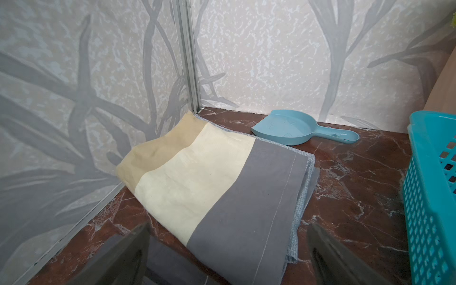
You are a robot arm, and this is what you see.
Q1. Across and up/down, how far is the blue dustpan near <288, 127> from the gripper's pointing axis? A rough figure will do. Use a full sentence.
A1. It's 15 cm right and 6 cm down in the gripper's frame.

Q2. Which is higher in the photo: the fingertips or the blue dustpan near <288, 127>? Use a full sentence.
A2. In the photo, the blue dustpan near <288, 127> appears higher than the fingertips.

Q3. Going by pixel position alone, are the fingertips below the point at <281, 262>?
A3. No.

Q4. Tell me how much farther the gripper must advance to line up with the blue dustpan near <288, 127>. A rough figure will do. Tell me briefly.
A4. Still 30 cm.

